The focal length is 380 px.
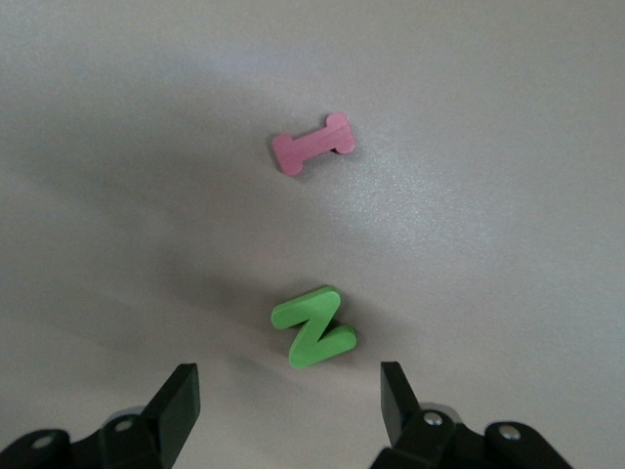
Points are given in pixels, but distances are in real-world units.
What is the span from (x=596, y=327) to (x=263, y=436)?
0.562ft

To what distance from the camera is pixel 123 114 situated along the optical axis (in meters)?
0.152

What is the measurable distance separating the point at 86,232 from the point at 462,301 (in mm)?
170

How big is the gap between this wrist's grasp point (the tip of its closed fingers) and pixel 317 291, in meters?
0.037

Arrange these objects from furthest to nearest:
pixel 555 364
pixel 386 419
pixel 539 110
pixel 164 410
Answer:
pixel 555 364 > pixel 539 110 > pixel 386 419 > pixel 164 410

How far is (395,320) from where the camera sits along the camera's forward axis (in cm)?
17.6

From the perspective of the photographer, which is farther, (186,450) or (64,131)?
(186,450)

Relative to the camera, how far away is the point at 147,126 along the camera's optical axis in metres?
0.154

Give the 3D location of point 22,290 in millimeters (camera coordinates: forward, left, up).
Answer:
(161, 126, -24)

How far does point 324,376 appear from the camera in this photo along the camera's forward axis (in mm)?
178

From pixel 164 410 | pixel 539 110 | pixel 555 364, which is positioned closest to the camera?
pixel 164 410

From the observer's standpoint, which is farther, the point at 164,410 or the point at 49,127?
the point at 49,127

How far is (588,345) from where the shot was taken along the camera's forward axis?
0.185 m

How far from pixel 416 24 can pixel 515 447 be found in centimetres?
15.3

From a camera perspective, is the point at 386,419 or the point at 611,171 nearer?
the point at 386,419

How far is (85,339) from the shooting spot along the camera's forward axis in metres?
0.167

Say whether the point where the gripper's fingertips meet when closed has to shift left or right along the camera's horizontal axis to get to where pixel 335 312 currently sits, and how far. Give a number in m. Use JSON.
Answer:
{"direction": "right", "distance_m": 0.020}

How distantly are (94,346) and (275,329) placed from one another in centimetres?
8.1

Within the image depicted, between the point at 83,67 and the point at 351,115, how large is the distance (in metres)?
0.109

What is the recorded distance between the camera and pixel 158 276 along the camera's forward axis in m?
0.165

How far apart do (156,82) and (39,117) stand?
0.161 ft

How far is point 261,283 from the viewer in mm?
169

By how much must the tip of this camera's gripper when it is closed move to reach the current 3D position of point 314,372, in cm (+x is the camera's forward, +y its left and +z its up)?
(1.4, -1.1, -0.5)

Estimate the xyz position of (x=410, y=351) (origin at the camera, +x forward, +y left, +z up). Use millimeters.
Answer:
(179, -46, -55)

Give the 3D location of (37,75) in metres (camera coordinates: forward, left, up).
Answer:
(0.148, 0.109, 0.063)

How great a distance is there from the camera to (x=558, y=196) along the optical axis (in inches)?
6.75

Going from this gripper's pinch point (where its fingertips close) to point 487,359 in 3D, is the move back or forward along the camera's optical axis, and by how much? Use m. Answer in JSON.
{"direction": "forward", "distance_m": 0.019}
